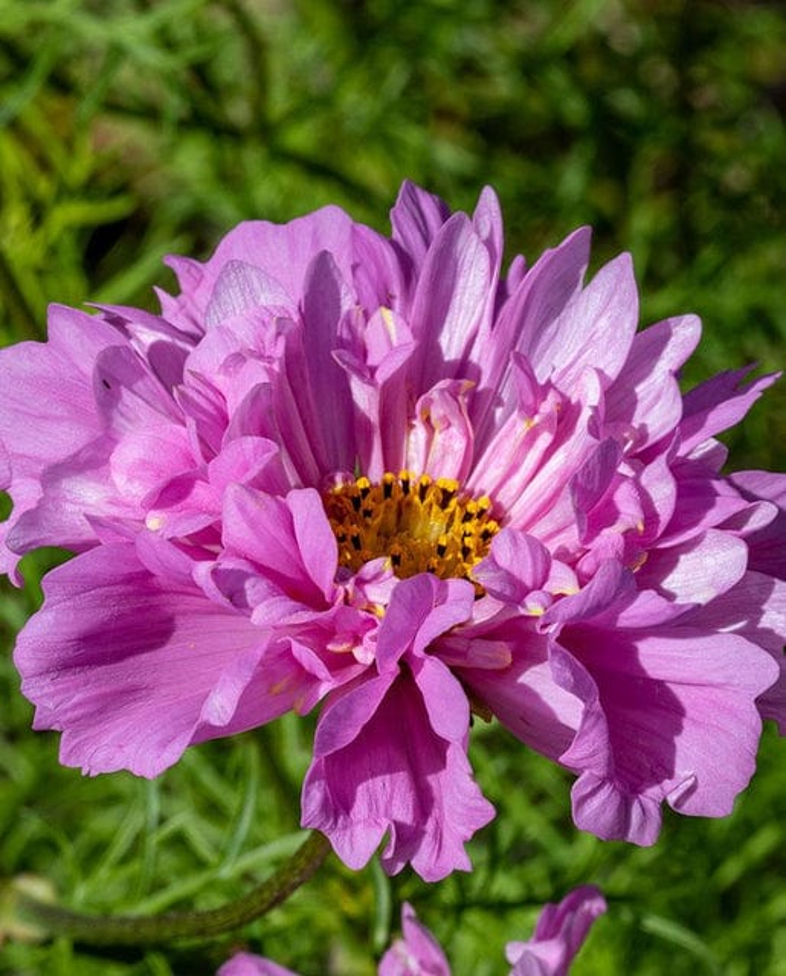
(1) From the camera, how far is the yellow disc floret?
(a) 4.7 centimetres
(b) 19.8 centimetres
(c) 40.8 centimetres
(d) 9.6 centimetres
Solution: b
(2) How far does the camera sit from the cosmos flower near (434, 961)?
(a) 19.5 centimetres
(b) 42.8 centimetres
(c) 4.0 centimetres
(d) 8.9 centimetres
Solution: a
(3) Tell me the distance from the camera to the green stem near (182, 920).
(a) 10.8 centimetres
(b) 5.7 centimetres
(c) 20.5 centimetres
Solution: c
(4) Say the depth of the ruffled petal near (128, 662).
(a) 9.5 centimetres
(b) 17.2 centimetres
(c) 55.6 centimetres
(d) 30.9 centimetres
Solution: b
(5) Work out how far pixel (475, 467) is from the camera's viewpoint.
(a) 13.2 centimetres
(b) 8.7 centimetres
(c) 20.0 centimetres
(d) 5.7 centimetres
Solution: c
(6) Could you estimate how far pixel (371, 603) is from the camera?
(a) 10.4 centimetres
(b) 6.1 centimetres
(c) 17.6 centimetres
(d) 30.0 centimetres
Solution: c
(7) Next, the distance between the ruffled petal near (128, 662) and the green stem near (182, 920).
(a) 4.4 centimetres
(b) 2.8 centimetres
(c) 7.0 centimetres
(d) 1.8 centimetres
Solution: a
